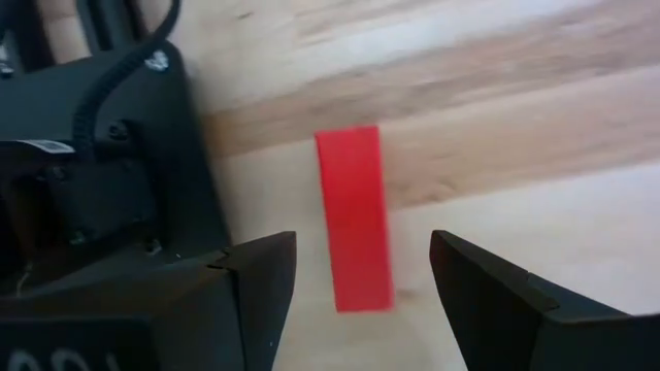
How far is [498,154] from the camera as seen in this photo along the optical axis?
0.167m

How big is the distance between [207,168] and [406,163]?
98 millimetres

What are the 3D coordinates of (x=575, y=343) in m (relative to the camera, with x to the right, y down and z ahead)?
(0.037, 0.024, 0.051)

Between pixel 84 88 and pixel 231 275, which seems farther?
pixel 84 88

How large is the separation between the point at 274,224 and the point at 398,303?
8.1 centimetres

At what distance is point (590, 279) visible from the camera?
0.174 m

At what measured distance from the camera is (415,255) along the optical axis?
179 millimetres

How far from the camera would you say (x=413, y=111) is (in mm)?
167

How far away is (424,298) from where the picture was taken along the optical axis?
0.183 m

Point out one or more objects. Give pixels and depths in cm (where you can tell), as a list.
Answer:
- red bar [355,215]: 16.2 cm
- cable [91,111]

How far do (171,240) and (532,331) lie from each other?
0.151 metres

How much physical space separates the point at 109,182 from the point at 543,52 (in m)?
0.199

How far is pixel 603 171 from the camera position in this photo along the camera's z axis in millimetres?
165

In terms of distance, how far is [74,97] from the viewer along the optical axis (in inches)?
5.93

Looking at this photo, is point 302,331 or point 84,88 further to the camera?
point 302,331

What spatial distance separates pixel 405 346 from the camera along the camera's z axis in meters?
0.188

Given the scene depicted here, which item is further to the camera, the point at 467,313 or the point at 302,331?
the point at 302,331

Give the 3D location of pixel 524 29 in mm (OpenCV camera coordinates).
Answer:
(90, -76, 156)
